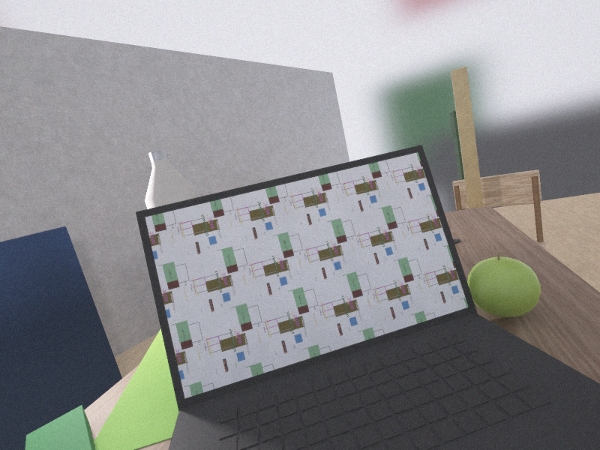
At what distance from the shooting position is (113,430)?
339 mm

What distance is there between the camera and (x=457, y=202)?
190.3 centimetres

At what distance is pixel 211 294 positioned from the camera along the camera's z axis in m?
0.350

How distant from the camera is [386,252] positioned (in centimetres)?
37.9

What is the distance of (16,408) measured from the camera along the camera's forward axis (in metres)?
1.242

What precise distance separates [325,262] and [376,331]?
9.8 centimetres

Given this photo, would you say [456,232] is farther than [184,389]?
Yes

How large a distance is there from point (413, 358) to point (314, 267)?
0.461 ft

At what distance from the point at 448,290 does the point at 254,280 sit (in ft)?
0.768

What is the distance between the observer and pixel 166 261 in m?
0.350

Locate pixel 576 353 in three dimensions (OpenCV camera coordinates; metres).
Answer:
(0.265, 0.123, 0.300)

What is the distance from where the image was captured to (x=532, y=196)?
5.490 feet

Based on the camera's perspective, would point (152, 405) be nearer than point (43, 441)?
No

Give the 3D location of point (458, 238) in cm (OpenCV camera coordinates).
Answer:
(35.0, 3.1, 69.1)

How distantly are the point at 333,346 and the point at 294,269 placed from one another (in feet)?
0.321

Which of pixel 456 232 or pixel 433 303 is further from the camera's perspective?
pixel 456 232

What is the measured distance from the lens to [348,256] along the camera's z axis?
0.373 m

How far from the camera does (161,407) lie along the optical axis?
359 millimetres

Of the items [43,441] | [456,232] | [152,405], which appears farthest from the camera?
[456,232]

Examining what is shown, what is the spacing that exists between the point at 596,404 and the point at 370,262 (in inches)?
8.50

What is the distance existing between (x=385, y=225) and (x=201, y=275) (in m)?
0.224

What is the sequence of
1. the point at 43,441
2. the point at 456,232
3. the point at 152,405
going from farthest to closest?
the point at 456,232 > the point at 152,405 > the point at 43,441

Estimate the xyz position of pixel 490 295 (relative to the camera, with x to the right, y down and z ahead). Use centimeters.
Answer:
(21.9, 8.1, 36.1)
